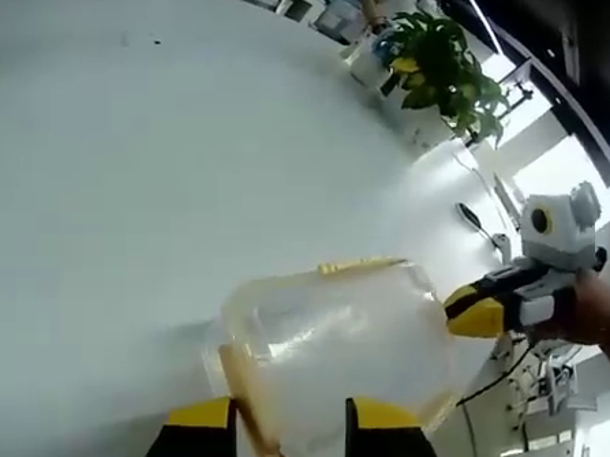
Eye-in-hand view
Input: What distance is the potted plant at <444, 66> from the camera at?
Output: 52.0cm
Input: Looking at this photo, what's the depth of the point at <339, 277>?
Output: 16.4cm
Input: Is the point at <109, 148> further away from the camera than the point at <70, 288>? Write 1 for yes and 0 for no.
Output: 1
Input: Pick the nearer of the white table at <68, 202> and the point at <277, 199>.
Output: The white table at <68, 202>
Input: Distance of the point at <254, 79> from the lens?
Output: 40.4cm
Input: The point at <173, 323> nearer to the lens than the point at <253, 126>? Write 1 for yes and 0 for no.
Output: 1
